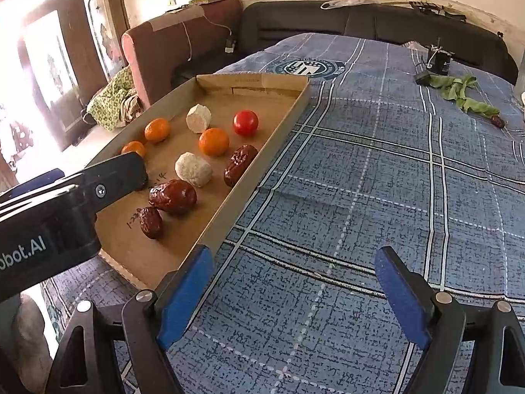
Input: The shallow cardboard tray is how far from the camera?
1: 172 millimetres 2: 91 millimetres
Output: 1
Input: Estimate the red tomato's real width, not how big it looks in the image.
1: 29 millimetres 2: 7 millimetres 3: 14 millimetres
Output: 1
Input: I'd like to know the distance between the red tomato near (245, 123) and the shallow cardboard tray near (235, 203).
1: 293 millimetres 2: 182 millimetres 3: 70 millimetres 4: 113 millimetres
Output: 4
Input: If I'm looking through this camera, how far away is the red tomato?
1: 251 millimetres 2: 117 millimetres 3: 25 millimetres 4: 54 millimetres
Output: 1
